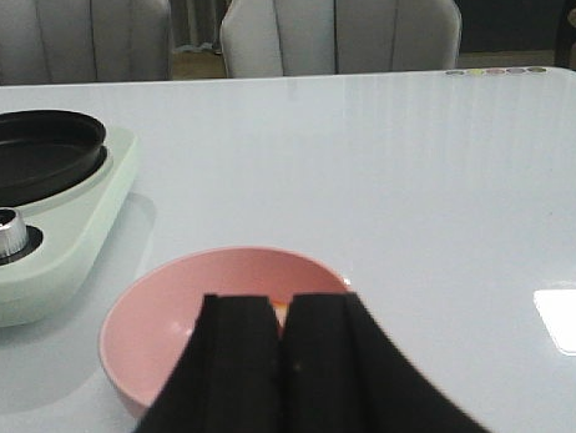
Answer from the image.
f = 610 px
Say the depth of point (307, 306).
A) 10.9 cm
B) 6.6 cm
A
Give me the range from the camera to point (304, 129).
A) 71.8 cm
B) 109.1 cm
A
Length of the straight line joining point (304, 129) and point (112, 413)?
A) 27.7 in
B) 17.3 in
B
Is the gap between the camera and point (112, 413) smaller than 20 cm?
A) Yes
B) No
B
